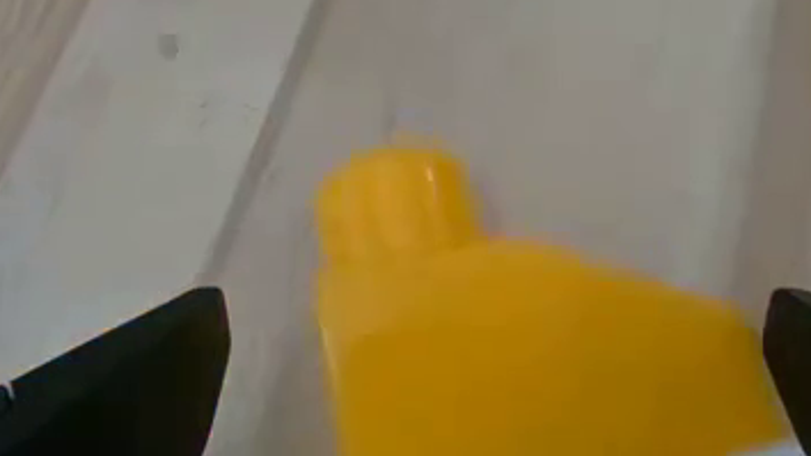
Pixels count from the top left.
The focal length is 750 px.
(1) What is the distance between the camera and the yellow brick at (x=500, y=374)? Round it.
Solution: around 4 inches
